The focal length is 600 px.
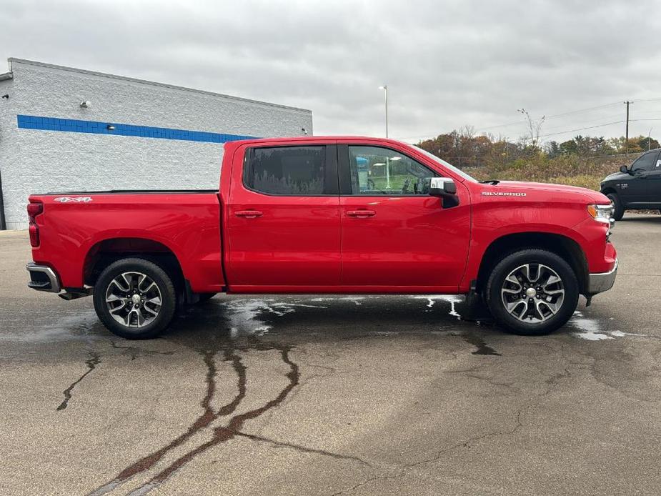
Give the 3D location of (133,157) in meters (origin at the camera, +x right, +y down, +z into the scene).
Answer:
(-8.02, -3.69, 24.41)

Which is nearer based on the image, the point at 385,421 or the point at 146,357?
the point at 385,421

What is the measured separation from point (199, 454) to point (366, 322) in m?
3.34

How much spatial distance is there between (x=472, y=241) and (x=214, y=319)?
9.97 feet

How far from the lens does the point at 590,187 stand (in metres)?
25.0

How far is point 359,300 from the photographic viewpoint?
7.71 metres

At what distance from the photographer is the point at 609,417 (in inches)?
149

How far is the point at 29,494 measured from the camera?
2.94 metres

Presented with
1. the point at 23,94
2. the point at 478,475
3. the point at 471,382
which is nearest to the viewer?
the point at 478,475

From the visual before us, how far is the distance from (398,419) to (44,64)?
21.0m

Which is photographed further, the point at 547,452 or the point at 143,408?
the point at 143,408

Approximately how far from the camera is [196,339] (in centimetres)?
590

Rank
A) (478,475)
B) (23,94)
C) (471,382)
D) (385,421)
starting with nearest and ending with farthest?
(478,475), (385,421), (471,382), (23,94)

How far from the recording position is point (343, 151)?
584 centimetres

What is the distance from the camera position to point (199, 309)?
7344 millimetres

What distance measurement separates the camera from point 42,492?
2.95 metres

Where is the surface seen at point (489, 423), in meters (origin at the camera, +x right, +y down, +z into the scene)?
(0.99, 1.09, 3.72)

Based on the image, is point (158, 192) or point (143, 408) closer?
point (143, 408)

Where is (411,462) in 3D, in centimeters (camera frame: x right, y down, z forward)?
(44, 116, 323)

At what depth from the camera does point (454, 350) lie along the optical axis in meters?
5.32

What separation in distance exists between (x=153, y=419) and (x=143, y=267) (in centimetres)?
227

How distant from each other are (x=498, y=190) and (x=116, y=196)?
3.65 m

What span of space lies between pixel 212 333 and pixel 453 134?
4677 centimetres
